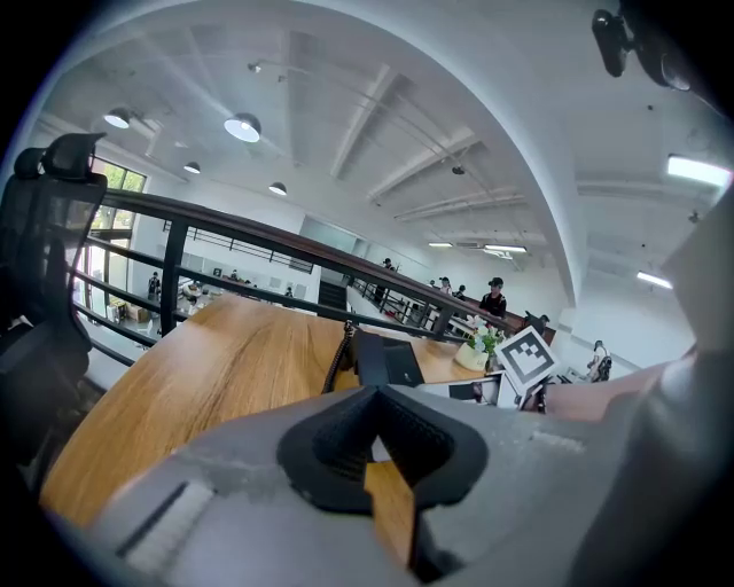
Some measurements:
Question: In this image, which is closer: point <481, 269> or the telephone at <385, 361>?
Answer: The telephone at <385, 361>, I think.

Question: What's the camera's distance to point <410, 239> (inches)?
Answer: Close to 248.9 in.

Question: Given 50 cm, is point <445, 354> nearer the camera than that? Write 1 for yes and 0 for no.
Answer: 0

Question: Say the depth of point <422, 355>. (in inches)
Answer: Around 22.4 in.

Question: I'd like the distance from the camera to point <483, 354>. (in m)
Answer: The depth is 0.563 m.

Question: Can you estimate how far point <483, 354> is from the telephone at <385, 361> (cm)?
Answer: I get 51.0 cm.

